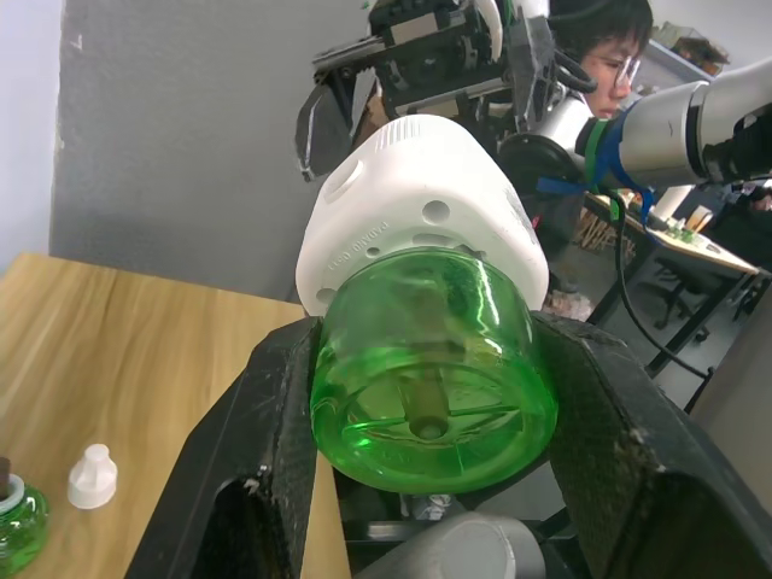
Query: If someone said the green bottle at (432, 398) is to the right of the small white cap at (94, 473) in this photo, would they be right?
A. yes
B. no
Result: A
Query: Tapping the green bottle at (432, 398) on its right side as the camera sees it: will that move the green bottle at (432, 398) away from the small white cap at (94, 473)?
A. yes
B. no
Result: B
